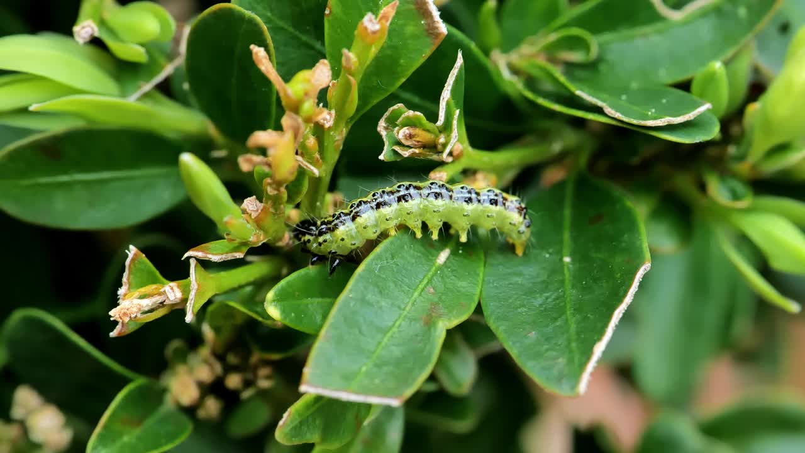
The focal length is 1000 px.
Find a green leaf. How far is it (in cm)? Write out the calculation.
Position in the image: (566, 282)
Opposite edges: (531, 375), (602, 182)
Span in pixels = sqrt((602 - 531)^2 + (375 - 182)^2) = 206 px
Actual span ≈ 1.7 cm
Depth = focal length * actual span / span in pixels = 1000 * 1.7 / 206 = 8.3 cm
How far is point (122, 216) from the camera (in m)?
0.10
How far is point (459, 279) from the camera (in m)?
0.08
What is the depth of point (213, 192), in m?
0.08
